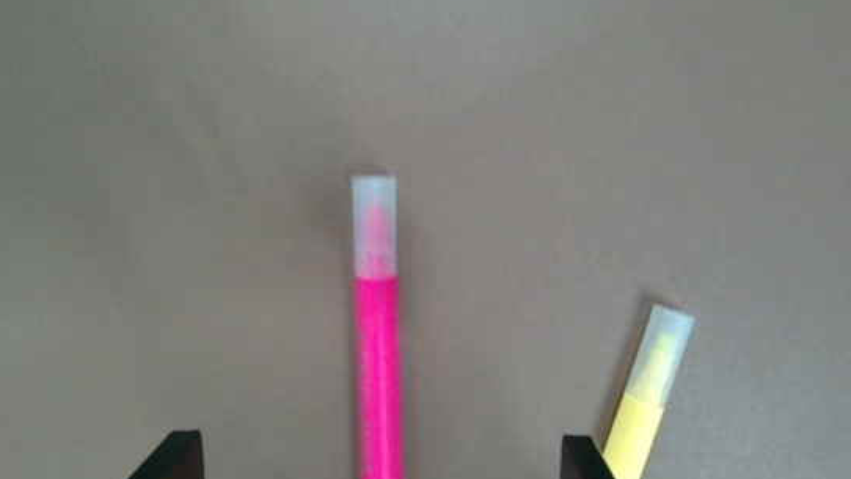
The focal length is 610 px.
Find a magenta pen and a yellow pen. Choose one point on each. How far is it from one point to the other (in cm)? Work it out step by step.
Magenta pen: at (379, 369), depth ≈ 21.4 cm
Yellow pen: at (642, 405), depth ≈ 21.9 cm
Difference in the image plane ≈ 9.6 cm
Depth difference = 21.9 - 21.4 = 0.5 cm
Straight-line distance = √(difference in the image plane² + depth difference²) = √(9.6² + 0.5²) = 9.6 cm
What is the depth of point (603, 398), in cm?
22.7
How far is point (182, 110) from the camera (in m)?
0.214
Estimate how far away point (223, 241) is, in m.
0.218
